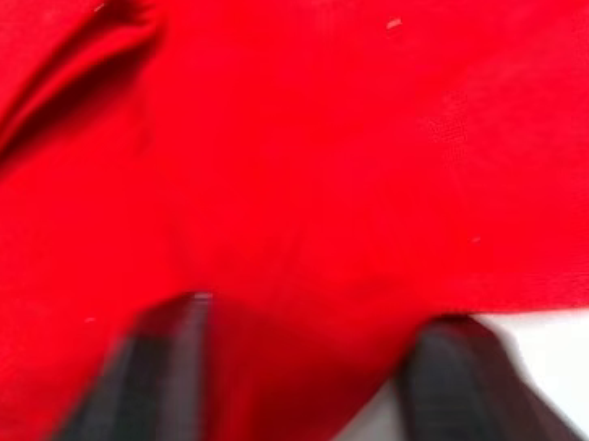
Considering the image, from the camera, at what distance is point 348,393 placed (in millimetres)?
89

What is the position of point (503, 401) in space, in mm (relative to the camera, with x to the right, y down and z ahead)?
(23, 20, 70)

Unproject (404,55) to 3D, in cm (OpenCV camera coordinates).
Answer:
(1.8, -2.7, 10.8)

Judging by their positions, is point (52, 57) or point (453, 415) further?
point (52, 57)

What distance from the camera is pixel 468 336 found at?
0.077 m

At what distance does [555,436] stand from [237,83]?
73mm

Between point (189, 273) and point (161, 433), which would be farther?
point (189, 273)

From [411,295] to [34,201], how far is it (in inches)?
2.51

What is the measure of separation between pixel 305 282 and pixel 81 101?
0.174 feet

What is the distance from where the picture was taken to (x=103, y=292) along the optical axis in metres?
0.100

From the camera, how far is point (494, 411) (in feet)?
0.225

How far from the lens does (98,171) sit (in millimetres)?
108

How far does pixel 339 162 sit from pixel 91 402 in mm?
51

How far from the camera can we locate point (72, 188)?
0.352 feet

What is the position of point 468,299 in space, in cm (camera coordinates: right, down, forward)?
(2.4, 1.1, 8.9)

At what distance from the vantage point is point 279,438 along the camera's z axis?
0.090 meters

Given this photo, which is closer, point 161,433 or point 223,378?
point 161,433

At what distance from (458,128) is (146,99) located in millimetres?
52

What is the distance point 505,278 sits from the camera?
3.56 inches

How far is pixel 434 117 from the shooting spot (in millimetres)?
101

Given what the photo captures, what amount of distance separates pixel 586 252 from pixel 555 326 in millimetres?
12
